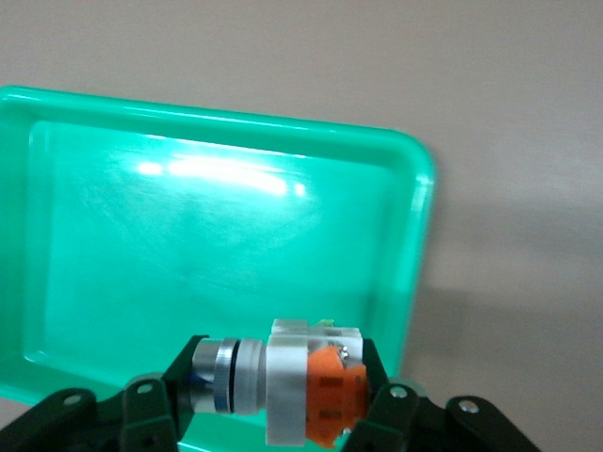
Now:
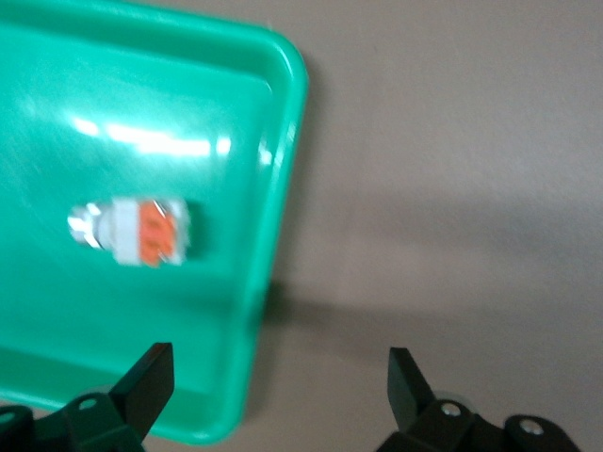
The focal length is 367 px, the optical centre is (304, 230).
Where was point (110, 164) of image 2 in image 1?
[253, 244]
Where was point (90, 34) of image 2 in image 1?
[239, 140]
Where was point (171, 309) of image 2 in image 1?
hidden
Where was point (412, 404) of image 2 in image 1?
on the gripper
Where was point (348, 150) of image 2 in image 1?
[466, 222]
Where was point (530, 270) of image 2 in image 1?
out of view
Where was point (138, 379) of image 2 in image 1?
on the gripper
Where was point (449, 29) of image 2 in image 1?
[559, 110]
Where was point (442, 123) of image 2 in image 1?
[557, 194]
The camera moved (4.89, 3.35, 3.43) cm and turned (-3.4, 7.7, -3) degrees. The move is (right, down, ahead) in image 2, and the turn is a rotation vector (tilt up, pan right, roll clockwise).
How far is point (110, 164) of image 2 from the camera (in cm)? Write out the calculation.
Match in image 1: (253, 244)
Lens distortion: small
Without the rotation = (253, 244) rotated by (3.4, -7.7, 3) degrees = (201, 218)
Parallax in x = 201 - 110 = 91 px
Pixels from centre = 201 - 304 = -103 px
Depth = (focal length * move right - pixels from centre * move ahead) / parallax = (367 * 4.89 - (-103) * 3.43) / 91 = (1794.63 - (-353.29)) / 91 = 2147.92 / 91 = 23.6 cm
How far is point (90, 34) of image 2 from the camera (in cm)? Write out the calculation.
Match in image 1: (239, 140)
Lens distortion: small
Without the rotation = (239, 140) rotated by (3.4, -7.7, 3) degrees = (191, 108)
Parallax in x = 191 - 90 = 101 px
Pixels from centre = 191 - 304 = -113 px
Depth = (focal length * move right - pixels from centre * move ahead) / parallax = (367 * 4.89 - (-113) * 3.43) / 101 = (1794.63 - (-387.59)) / 101 = 2182.22 / 101 = 21.6 cm
